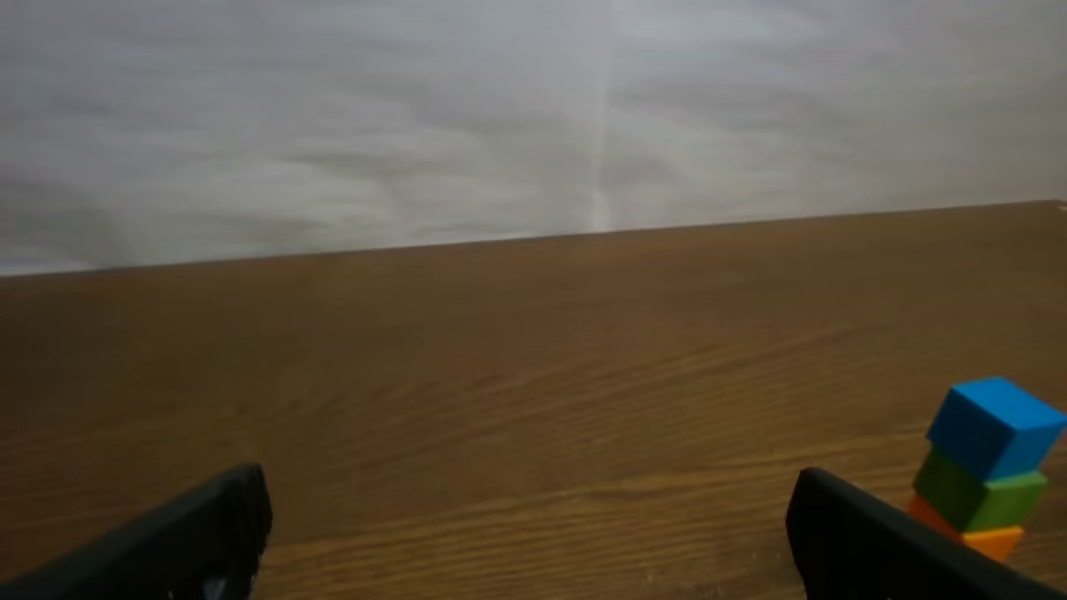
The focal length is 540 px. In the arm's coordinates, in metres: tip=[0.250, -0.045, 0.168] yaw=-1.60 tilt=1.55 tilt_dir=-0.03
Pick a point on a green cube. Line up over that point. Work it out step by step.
Green cube: pixel (979, 494)
Spot straight below the gripper: below the image
Offset right in the image ≈ 0.179 m
Offset up in the image ≈ 0.096 m
Image right, in the arm's axes = (cos(yaw), sin(yaw)) = (cos(-1.60), sin(-1.60)) = (-0.029, -1.000)
Image up, in the arm's axes = (-sin(yaw), cos(yaw)) = (1.000, -0.029)
Move = offset right × image right + offset up × image up = 0.179 × (-0.029, -1.000) + 0.096 × (1.000, -0.029) = (0.091, -0.182) m
Target = tip + move = (0.250, -0.045) + (0.091, -0.182) = (0.341, -0.227) m
Length of the move = √(0.091² + (-0.182)²) = 0.203 m
Lined up already (within 0.02 m)? 0.203 ≥ 0.02, so no
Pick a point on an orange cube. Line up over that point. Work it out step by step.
Orange cube: pixel (996, 540)
Spot straight below the gripper: below the image
Offset right in the image ≈ 0.193 m
Offset up in the image ≈ 0.094 m
Image right, in the arm's axes = (cos(yaw), sin(yaw)) = (cos(-1.60), sin(-1.60)) = (-0.029, -1.000)
Image up, in the arm's axes = (-sin(yaw), cos(yaw)) = (1.000, -0.029)
Move = offset right × image right + offset up × image up = 0.193 × (-0.029, -1.000) + 0.094 × (1.000, -0.029) = (0.088, -0.196) m
Target = tip + move = (0.250, -0.045) + (0.088, -0.196) = (0.338, -0.241) m
Length of the move = √(0.088² + (-0.196)²) = 0.215 m
Lined up already (within 0.02 m)? 0.215 ≥ 0.02, so no
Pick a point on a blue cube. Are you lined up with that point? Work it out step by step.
Blue cube: pixel (996, 425)
Spot straight below the gripper: below the image
Offset right in the image ≈ 0.177 m
Offset up in the image ≈ 0.102 m
Image right, in the arm's axes = (cos(yaw), sin(yaw)) = (cos(-1.60), sin(-1.60)) = (-0.029, -1.000)
Image up, in the arm's axes = (-sin(yaw), cos(yaw)) = (1.000, -0.029)
Move = offset right × image right + offset up × image up = 0.177 × (-0.029, -1.000) + 0.102 × (1.000, -0.029) = (0.097, -0.180) m
Target = tip + move = (0.250, -0.045) + (0.097, -0.180) = (0.347, -0.225) m
Length of the move = √(0.097² + (-0.180)²) = 0.204 m
Lined up (within 0.02 m)? 0.204 ≥ 0.02, so no
